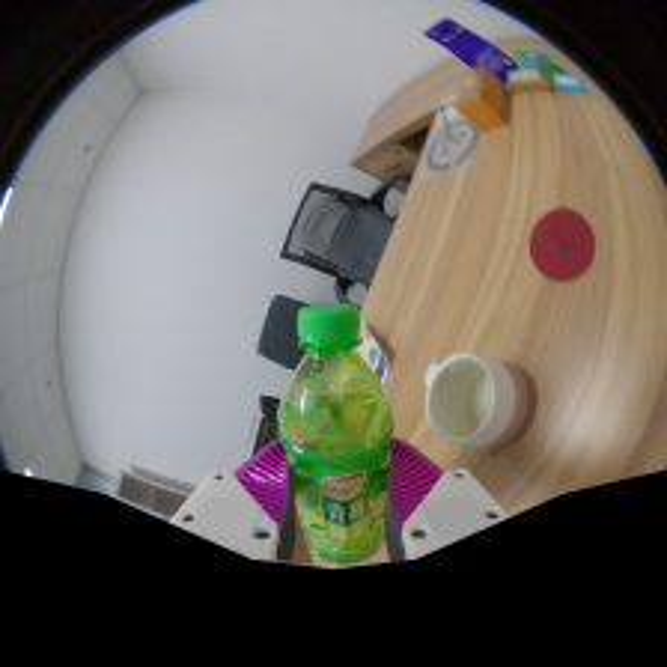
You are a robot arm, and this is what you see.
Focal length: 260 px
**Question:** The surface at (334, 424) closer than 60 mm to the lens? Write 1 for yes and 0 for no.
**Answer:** 0

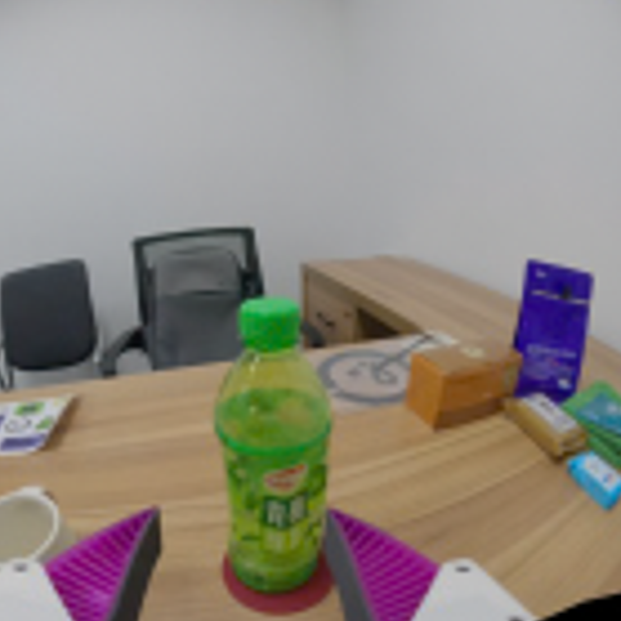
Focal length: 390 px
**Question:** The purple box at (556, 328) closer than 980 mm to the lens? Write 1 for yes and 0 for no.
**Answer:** 1

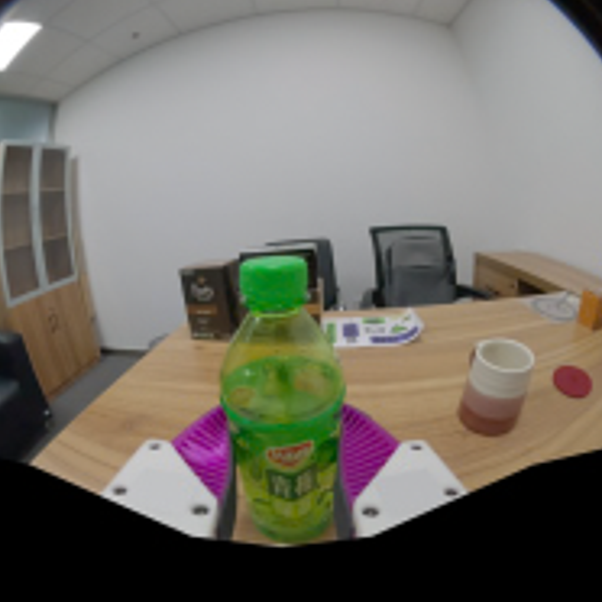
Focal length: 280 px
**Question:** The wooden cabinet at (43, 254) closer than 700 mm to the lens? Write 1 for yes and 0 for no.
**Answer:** 0

